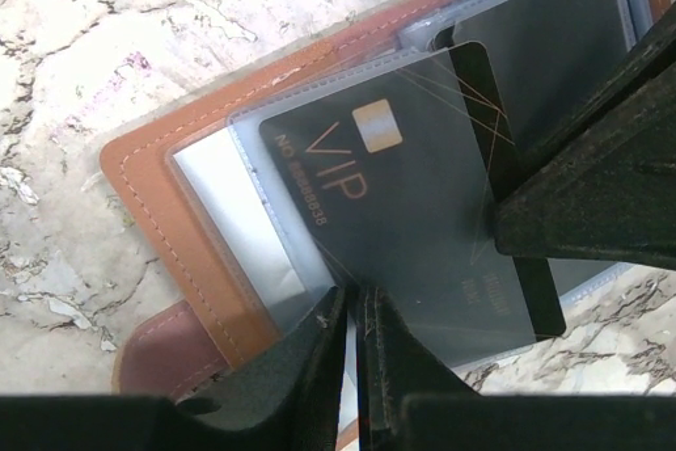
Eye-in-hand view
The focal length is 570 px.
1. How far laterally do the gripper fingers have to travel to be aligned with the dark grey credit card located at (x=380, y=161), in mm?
Right: 8 millimetres.
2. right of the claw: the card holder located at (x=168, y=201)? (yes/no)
No.
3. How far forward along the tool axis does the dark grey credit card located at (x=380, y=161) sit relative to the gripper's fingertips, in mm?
16 millimetres.
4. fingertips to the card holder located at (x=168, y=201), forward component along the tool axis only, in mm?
7 millimetres.
